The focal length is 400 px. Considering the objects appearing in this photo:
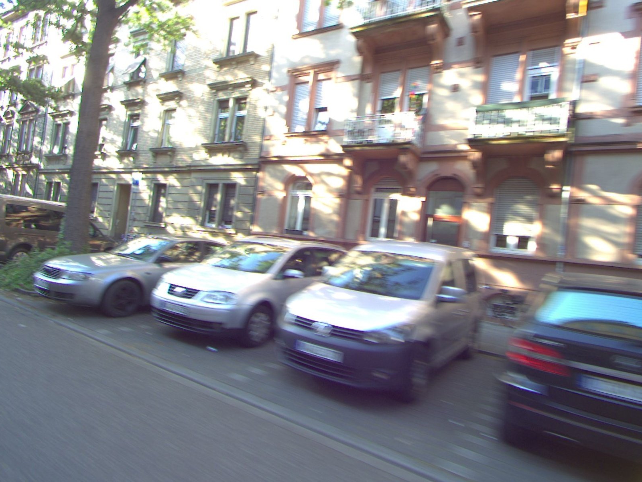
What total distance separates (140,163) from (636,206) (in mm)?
19759

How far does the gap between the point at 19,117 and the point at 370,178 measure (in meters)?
27.1

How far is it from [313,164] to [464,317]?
941cm

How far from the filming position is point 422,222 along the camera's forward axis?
1198 cm

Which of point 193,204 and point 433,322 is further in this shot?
point 193,204

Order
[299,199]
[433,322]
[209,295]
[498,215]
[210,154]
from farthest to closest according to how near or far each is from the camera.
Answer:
1. [210,154]
2. [299,199]
3. [498,215]
4. [209,295]
5. [433,322]

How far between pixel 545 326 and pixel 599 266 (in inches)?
298

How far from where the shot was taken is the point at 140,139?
66.1 ft

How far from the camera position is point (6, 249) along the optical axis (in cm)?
978

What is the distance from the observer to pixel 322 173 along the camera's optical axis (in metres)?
13.9

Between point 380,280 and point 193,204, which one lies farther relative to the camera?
point 193,204

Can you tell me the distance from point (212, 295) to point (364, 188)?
841 cm

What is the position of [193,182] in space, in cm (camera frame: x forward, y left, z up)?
(1745, 553, 241)

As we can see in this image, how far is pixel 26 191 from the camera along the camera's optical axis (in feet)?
85.8

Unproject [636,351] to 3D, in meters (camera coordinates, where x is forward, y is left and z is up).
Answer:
(2.85, -2.34, -0.79)

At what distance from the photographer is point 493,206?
35.8 ft

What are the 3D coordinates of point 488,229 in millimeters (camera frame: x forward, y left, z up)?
(10851, -4645, 315)

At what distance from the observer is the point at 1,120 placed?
2973 centimetres

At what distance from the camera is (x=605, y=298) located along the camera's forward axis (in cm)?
315

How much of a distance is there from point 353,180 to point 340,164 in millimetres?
707

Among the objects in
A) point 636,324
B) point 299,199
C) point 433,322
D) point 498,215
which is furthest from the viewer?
point 299,199

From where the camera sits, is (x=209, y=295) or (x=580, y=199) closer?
(x=209, y=295)

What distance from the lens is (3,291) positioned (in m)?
7.76
